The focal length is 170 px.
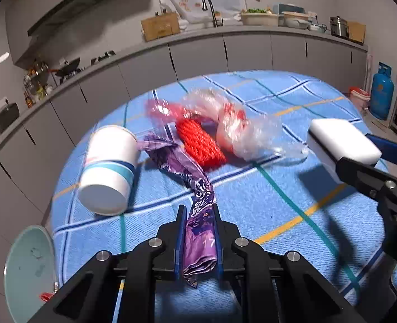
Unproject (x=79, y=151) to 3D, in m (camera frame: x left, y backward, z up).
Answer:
(0.241, -0.289, 0.023)

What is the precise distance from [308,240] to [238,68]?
1.460 m

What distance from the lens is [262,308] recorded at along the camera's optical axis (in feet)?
0.124

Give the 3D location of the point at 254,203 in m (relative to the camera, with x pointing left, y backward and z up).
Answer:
(-0.052, -0.151, -0.039)

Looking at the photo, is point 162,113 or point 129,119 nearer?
point 162,113

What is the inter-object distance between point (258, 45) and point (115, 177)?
1.516 meters

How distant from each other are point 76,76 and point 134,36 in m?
0.761

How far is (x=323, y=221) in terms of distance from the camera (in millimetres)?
111

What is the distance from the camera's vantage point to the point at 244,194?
6.33 inches

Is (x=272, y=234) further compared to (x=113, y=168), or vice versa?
(x=113, y=168)

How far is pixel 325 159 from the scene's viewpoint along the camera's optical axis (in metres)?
0.110

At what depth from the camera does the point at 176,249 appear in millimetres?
73

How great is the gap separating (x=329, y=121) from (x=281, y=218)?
96 millimetres

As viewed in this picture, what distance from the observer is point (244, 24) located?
1.169 m

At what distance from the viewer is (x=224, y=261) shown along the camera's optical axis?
0.215 feet

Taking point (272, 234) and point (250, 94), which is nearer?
point (272, 234)

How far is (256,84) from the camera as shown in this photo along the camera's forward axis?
0.359m
